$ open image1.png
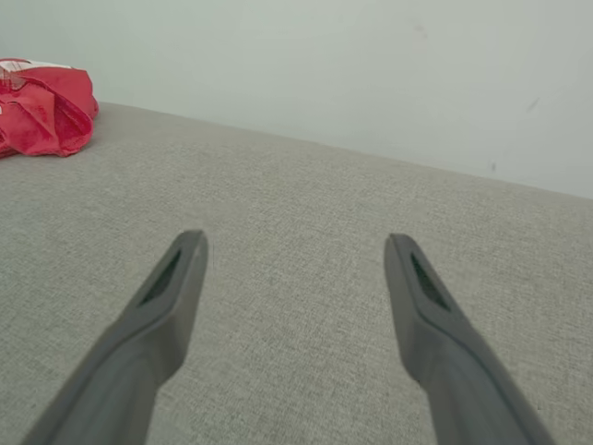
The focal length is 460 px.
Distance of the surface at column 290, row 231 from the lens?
The surface at column 290, row 231 sits about 29.3 cm away.
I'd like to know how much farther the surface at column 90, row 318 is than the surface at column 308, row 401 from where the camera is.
The surface at column 90, row 318 sits 4.1 cm further back.
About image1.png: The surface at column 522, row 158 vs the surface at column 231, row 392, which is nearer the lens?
The surface at column 231, row 392 is the nearer one.
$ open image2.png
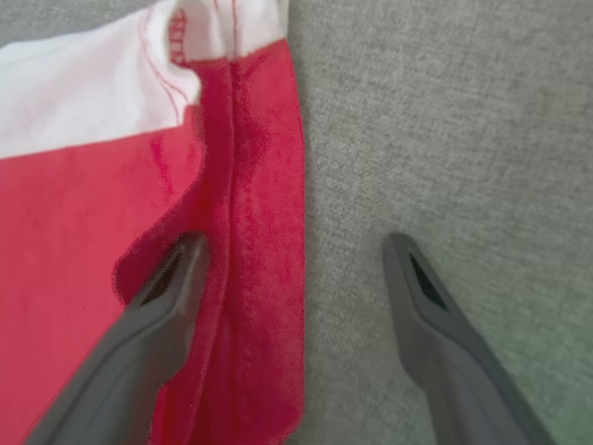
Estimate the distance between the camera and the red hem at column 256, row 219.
About 10.7 cm from the camera.
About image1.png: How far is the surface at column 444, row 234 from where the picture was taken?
Estimated at 29.0 cm.
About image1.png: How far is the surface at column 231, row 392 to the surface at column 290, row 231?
11.5 cm or so.
